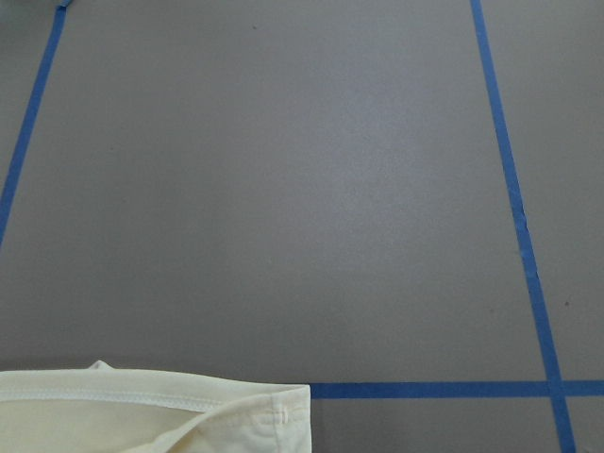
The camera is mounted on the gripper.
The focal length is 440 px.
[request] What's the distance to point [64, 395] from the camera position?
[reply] 27.2 centimeters.
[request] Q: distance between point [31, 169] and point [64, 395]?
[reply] 18.2 centimeters.
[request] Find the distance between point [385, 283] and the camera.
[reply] 31.4 centimeters.
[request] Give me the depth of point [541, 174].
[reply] 35.2 centimeters.
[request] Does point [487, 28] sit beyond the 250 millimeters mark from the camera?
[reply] Yes.
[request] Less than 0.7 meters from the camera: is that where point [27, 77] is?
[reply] Yes.
